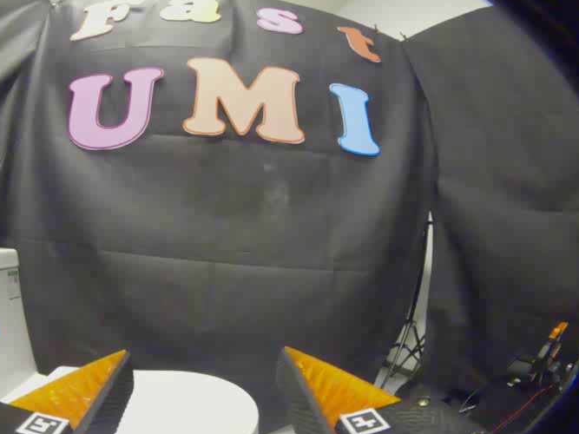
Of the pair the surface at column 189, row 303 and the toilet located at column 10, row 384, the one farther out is the surface at column 189, row 303.
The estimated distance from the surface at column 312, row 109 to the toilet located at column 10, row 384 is 116.6 cm.
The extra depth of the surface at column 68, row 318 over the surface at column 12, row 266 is 21.3 cm.
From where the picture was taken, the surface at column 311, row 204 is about 83.3 cm away.
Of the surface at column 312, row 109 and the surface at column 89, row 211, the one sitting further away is the surface at column 312, row 109.
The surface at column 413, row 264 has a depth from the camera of 93.2 cm.
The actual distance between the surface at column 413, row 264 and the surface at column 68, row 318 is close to 113.0 cm.
